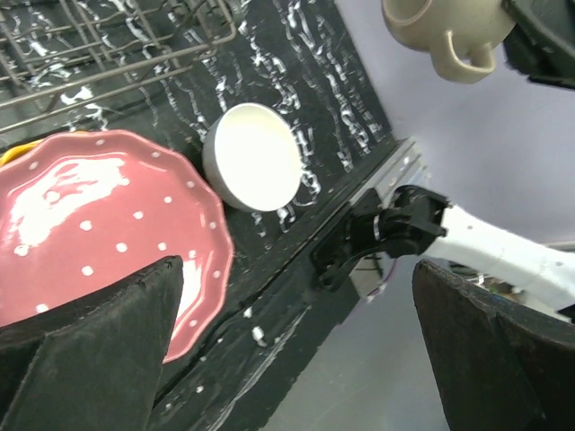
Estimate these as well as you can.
Poking the pink dotted plate seen at (101, 204) so it moves toward the image's vertical centre line: right or left side?
Answer: left
Suppose two copies of the pink dotted plate seen at (101, 204) slid sideways at the same speed in opposite directions. Which way, right or left, is the one that exits the photo first going?
Answer: left
